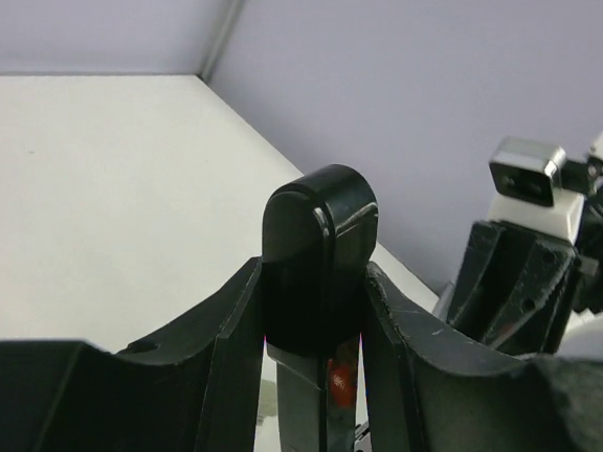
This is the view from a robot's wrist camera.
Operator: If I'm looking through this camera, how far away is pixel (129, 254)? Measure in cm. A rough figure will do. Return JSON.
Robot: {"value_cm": 49}
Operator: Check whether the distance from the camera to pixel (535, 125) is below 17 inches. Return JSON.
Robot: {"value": false}
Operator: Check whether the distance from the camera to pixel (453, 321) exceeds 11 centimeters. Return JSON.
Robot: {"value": true}
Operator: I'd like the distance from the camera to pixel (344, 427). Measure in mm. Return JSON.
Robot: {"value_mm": 142}
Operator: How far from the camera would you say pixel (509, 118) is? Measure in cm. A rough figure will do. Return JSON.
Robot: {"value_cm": 67}
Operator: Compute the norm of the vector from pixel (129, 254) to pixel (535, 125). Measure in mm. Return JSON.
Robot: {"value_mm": 645}
